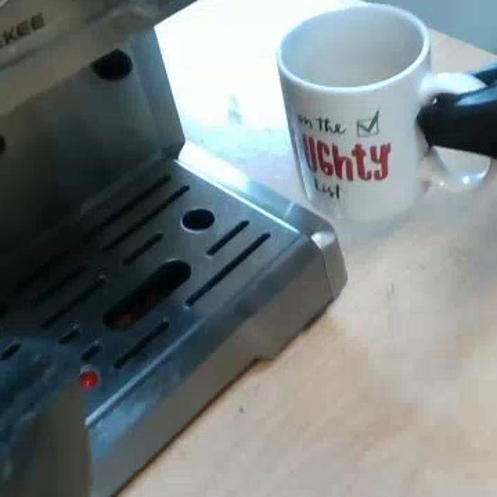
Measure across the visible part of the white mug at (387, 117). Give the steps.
Real span ≈ 11.5 cm
Edges: (365, 5), (407, 211)
Apparent span = √((407 - 365)² + (211 - 5)²) = 210 px
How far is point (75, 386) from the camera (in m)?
0.116
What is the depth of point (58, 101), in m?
0.430
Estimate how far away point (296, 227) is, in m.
0.471
